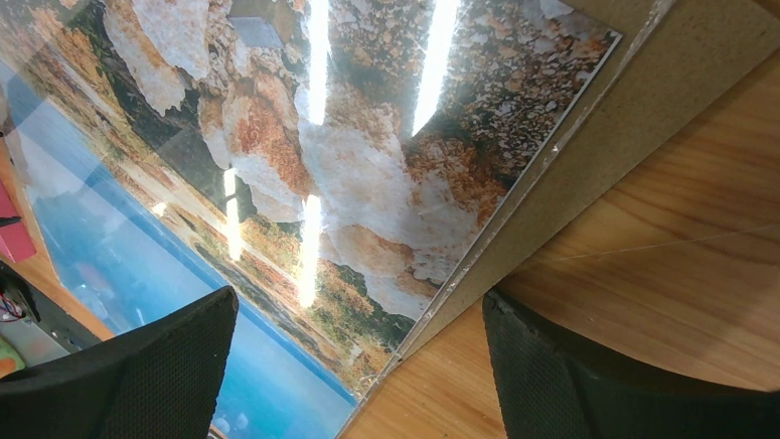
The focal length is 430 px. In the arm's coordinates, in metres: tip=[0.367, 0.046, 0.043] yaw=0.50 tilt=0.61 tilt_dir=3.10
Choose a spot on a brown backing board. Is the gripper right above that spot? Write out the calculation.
Brown backing board: pixel (717, 35)
Going straight down, the gripper lands at: (388, 266)
Offset right in the picture ≈ 0.074 m
Offset up in the picture ≈ 0.085 m
Picture right, in the arm's axes = (cos(yaw), sin(yaw)) = (cos(0.50), sin(0.50)) = (0.878, 0.479)
Picture up, in the arm's axes = (-sin(yaw), cos(yaw)) = (-0.479, 0.878)
Move = offset right × picture right + offset up × picture up = 0.074 × (0.878, 0.479) + 0.085 × (-0.479, 0.878) = (0.024, 0.110) m
Target = tip + move = (0.367, 0.046) + (0.024, 0.110) = (0.391, 0.156) m
Length of the move = √(0.024² + 0.110²) = 0.113 m
Lined up (within 0.02 m)? 0.113 ≥ 0.02, so no
